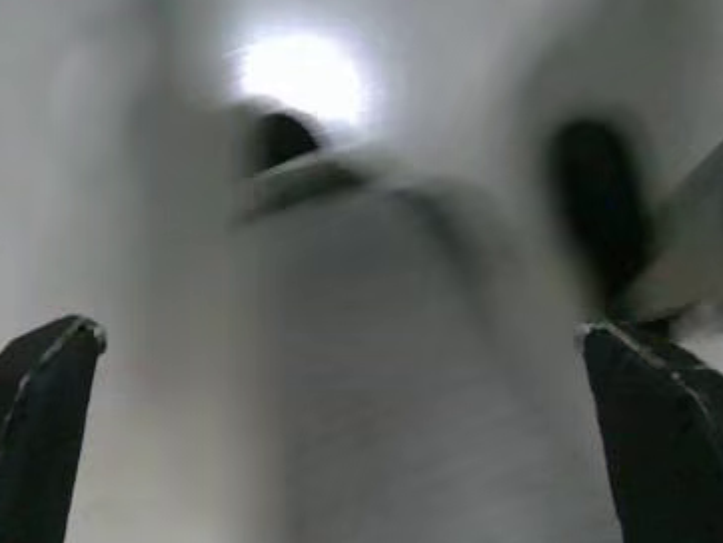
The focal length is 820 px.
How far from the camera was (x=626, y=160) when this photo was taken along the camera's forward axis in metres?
0.64

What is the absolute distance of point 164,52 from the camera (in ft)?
1.95

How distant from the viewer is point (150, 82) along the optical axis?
1.959ft

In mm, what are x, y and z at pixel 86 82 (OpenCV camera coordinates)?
(-207, -142, 593)

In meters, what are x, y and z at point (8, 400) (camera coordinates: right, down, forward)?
(-0.036, 0.013, 0.082)

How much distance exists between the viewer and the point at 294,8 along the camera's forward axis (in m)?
0.60

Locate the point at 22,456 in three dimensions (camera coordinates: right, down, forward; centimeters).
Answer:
(-3.4, 1.9, 8.1)

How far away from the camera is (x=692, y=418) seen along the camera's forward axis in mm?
89

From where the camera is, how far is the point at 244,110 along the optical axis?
60.7cm

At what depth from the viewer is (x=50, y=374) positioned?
9.0 centimetres

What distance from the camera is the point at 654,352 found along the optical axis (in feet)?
0.33

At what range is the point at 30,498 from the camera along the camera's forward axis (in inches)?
3.26
